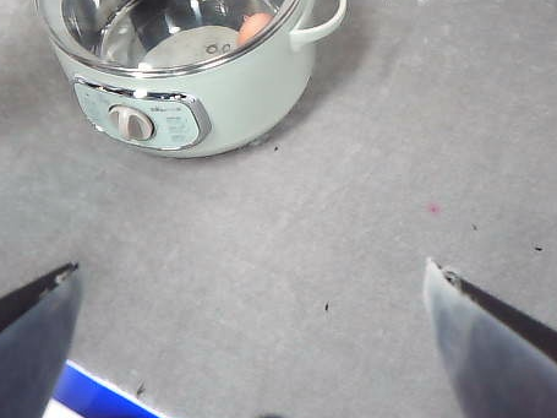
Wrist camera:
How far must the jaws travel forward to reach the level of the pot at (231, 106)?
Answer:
13.3 in
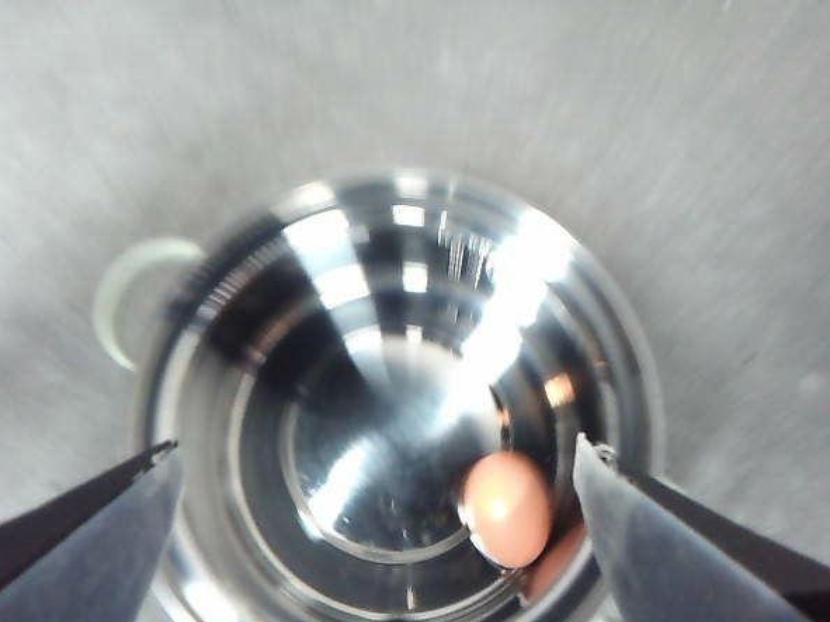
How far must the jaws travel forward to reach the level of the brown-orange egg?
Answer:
5.6 in
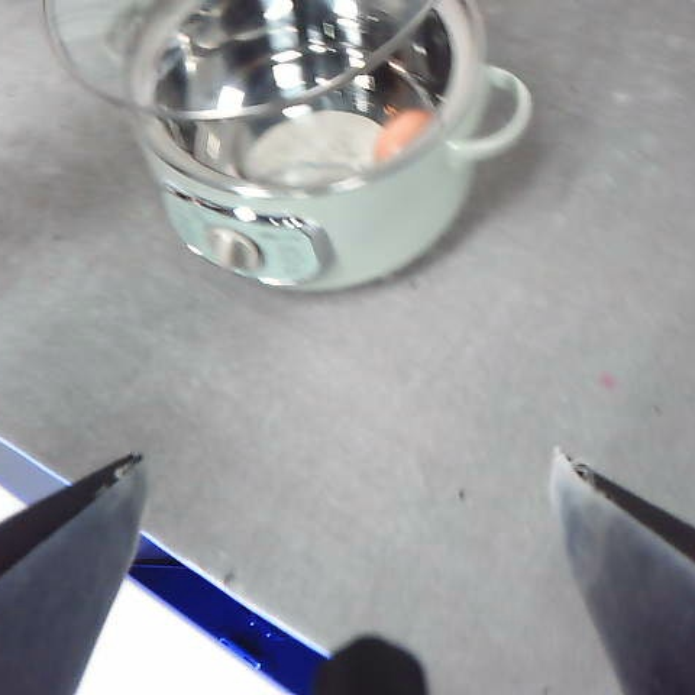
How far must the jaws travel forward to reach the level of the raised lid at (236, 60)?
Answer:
16.7 in
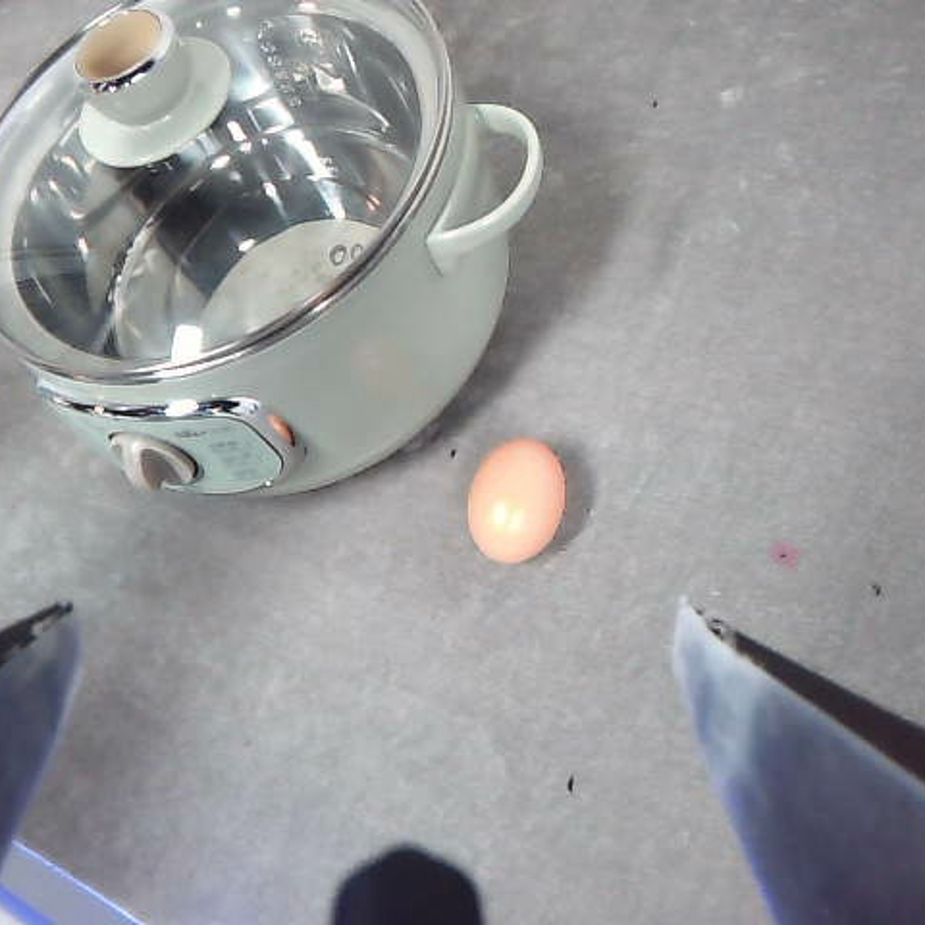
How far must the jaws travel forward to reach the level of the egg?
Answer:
9.0 in
